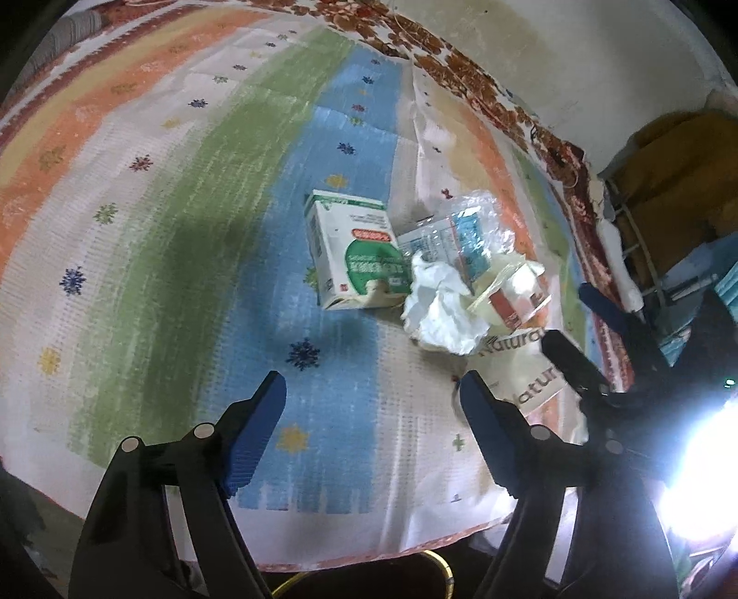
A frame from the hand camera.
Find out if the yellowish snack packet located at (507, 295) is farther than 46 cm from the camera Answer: no
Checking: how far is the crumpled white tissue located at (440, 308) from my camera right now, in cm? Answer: about 18 cm
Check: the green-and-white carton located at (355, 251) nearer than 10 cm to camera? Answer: no
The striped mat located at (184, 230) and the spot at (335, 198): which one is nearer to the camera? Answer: the striped mat located at (184, 230)
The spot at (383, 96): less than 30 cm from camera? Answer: no
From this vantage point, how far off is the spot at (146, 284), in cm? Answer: about 15 cm
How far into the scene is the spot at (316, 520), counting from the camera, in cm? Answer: about 15 cm
